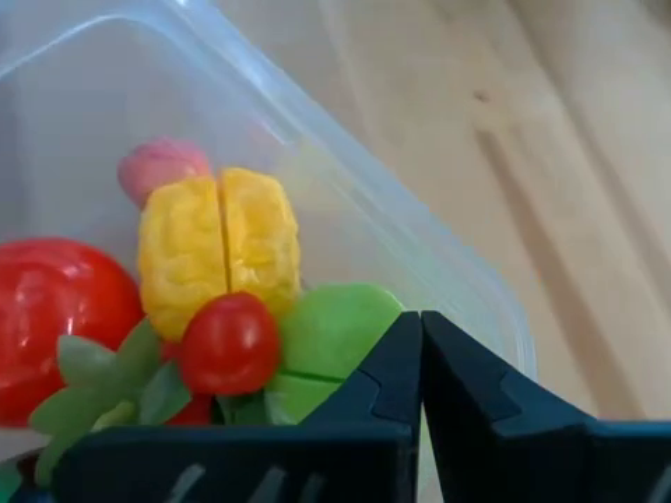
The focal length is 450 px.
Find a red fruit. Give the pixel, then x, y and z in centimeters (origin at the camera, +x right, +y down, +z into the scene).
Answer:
(10, 322), at (-8.9, 2.0, 13.4)

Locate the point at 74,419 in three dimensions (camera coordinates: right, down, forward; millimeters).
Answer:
(-70, 45, 129)

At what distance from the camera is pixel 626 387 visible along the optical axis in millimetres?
158

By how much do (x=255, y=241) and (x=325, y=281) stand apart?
0.049m

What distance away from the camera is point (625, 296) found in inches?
6.63

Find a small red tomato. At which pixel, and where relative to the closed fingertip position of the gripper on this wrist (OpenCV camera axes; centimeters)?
(228, 345), offset (-4.7, 0.4, 0.7)

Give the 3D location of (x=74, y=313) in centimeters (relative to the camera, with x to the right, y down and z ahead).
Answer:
(-7.4, 1.8, 13.7)

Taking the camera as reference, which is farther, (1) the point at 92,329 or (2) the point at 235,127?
(2) the point at 235,127

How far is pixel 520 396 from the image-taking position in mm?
63

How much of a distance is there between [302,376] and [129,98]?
15.0 cm

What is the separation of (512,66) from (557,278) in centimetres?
10.1

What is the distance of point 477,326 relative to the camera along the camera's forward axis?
167 millimetres

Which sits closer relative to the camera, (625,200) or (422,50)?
(625,200)

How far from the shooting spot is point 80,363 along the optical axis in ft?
0.428

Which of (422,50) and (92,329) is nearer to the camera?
(92,329)

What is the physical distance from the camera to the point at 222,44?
208 millimetres

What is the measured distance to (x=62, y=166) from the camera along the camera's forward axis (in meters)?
0.191

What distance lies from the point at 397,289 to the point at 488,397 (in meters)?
0.110

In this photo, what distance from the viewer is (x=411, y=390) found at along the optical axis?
0.066 m
